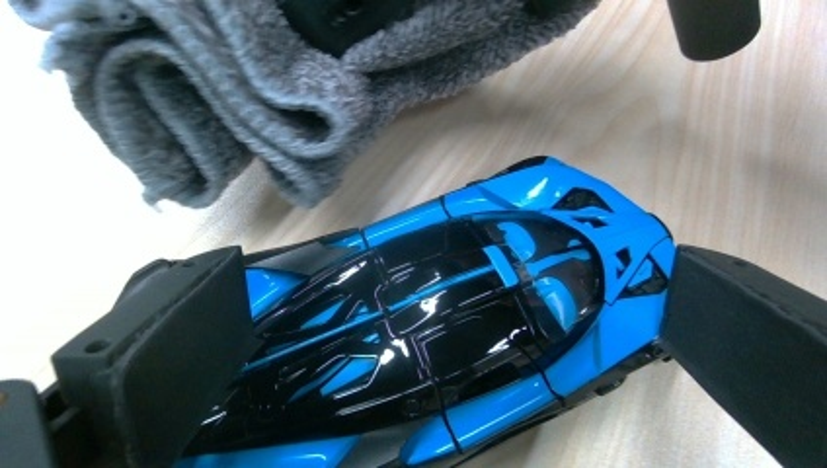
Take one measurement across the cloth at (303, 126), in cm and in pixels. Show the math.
True span ≈ 4.7 cm
Edges: (303, 39), (303, 205)
Span in the image = 205 - 39 = 166 px
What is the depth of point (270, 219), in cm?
14.8
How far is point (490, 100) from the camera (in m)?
0.185
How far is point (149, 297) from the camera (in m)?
0.066
